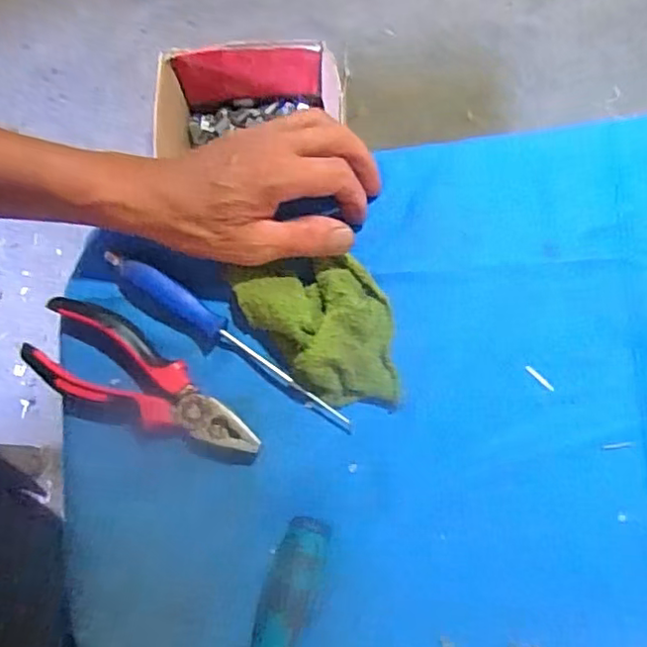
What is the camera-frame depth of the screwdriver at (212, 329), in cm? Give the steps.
Opposite edges: (108, 251), (350, 424)
True size across the line of sight ≈ 19.0 cm
Apparent size = √((350 - 108)² + (424 - 251)²) = 297 px
Focal length ≈ 620 px
Depth = focal length · true size / apparent size = 620 · 19.0 / 297 = 39.7 cm
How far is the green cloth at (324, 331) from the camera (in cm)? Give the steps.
Opposite edges: (238, 308), (391, 308)
True size across the line of sight ≈ 9.6 cm
Apparent size = 391 - 238 = 153 px
Depth = focal length · true size / apparent size = 620 · 9.6 / 153 = 38.9 cm
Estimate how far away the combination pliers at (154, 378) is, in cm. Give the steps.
Opposite edges: (20, 347), (261, 443)
True size across the line of sight ≈ 16.3 cm
Apparent size = √((261 - 20)² + (443 - 347)²) = 259 px
Depth = focal length · true size / apparent size = 620 · 16.3 / 259 = 39.0 cm
